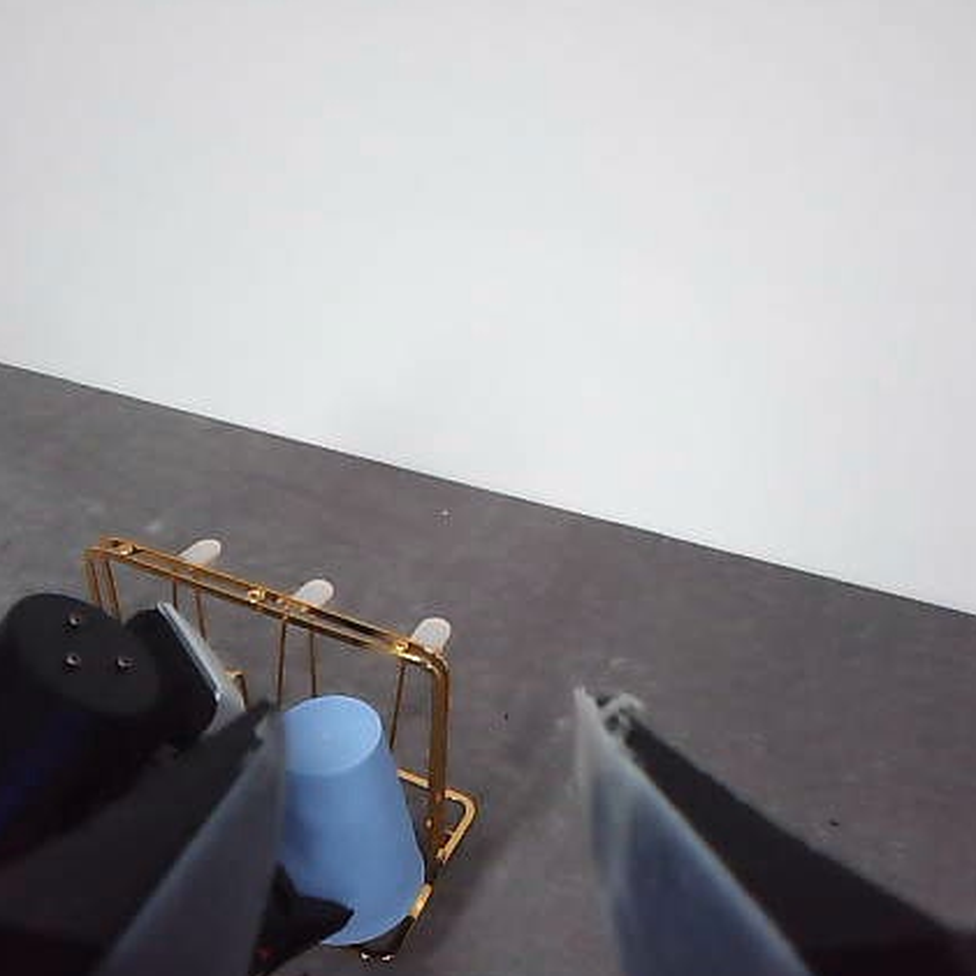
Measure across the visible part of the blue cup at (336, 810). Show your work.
Physical span ≈ 13.3 cm
Endpoints: (303, 704), (377, 938)
Span in pixels = √((377 - 303)² + (938 - 704)²) = 245 px
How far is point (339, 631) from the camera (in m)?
0.548
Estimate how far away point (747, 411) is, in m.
0.857
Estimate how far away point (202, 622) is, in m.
0.751
